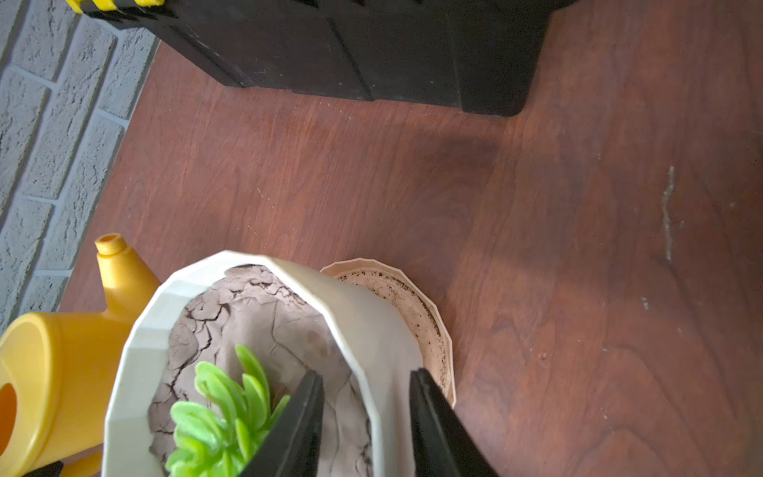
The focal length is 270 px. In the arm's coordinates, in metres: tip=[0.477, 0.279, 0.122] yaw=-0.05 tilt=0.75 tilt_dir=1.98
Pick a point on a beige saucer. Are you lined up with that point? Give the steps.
Beige saucer: at (429, 314)
Spot straight below the gripper: (426, 339)
Offset right in the image ≈ 0.003 m
Offset up in the image ≈ 0.015 m
Image right, in the arm's axes = (cos(yaw), sin(yaw)) = (cos(-0.05), sin(-0.05)) = (0.999, -0.050)
Image up, in the arm's axes = (-sin(yaw), cos(yaw)) = (0.050, 0.999)
Move = offset right × image right + offset up × image up = 0.003 × (0.999, -0.050) + 0.015 × (0.050, 0.999) = (0.004, 0.015) m
New position = tip + move = (0.477, 0.279) + (0.004, 0.015) = (0.481, 0.294) m
Distance to move = √(0.004² + 0.015²) = 0.016 m
Lined up (within 0.02 m)? 0.016 < 0.02, so yes
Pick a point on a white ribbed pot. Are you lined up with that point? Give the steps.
White ribbed pot: at (136, 351)
Spot straight below the gripper: (426, 339)
Offset right in the image ≈ -0.116 m
Offset up in the image ≈ 0.003 m
Image right, in the arm's axes = (cos(yaw), sin(yaw)) = (cos(-0.05), sin(-0.05)) = (0.999, -0.050)
Image up, in the arm's axes = (-sin(yaw), cos(yaw)) = (0.050, 0.999)
Move = offset right × image right + offset up × image up = -0.116 × (0.999, -0.050) + 0.003 × (0.050, 0.999) = (-0.116, 0.009) m
New position = tip + move = (0.477, 0.279) + (-0.116, 0.009) = (0.361, 0.288) m
Distance to move = √((-0.116)² + 0.009²) = 0.116 m
Lined up (within 0.02 m)? 0.116 ≥ 0.02, so no
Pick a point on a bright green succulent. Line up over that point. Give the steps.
Bright green succulent: at (226, 411)
Spot straight below the gripper: (426, 339)
Offset right in the image ≈ -0.052 m
Offset up in the image ≈ -0.012 m
Image right, in the arm's axes = (cos(yaw), sin(yaw)) = (cos(-0.05), sin(-0.05)) = (0.999, -0.050)
Image up, in the arm's axes = (-sin(yaw), cos(yaw)) = (0.050, 0.999)
Move = offset right × image right + offset up × image up = -0.052 × (0.999, -0.050) + (-0.012) × (0.050, 0.999) = (-0.053, -0.009) m
New position = tip + move = (0.477, 0.279) + (-0.053, -0.009) = (0.424, 0.270) m
Distance to move = √((-0.053)² + (-0.009)²) = 0.054 m
Lined up already (within 0.02 m)? 0.054 ≥ 0.02, so no
